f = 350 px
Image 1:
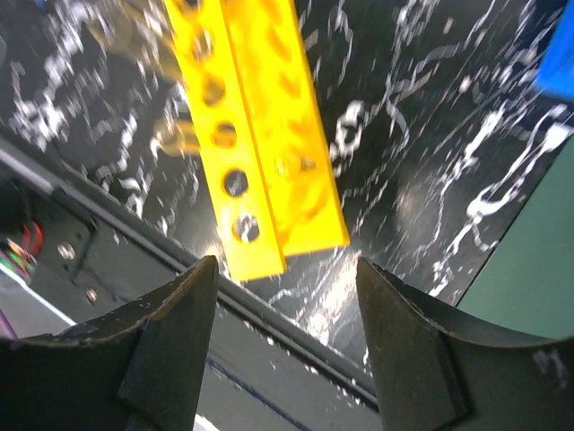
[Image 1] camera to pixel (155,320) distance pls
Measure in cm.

8.2

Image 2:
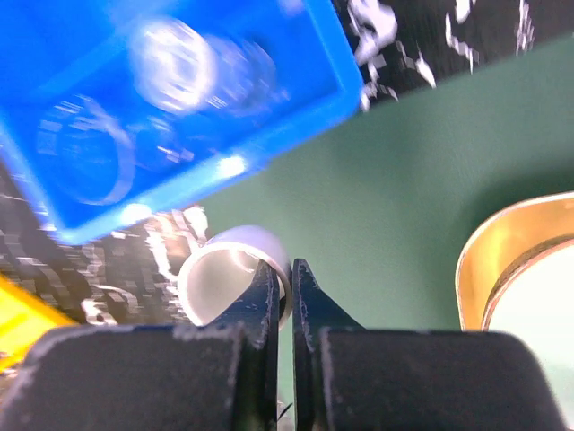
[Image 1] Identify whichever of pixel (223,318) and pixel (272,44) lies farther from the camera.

pixel (223,318)

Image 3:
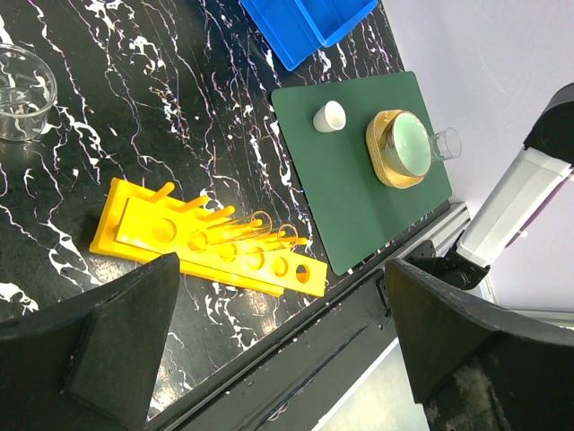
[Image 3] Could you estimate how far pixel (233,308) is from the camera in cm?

42.8

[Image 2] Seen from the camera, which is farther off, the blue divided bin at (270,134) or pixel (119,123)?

pixel (119,123)

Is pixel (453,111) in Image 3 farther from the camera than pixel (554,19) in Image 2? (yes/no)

Yes

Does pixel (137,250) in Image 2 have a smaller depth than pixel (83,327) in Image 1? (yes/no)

No

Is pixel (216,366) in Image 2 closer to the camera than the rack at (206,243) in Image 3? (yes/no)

Yes

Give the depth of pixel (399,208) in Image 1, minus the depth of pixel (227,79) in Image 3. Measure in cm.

-16.8

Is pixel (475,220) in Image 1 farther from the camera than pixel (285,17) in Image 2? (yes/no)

Yes

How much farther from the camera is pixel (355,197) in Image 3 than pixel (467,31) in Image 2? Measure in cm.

39.2

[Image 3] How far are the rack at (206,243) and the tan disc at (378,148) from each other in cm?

40.1

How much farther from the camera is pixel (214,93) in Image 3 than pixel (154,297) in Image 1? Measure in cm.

35.7

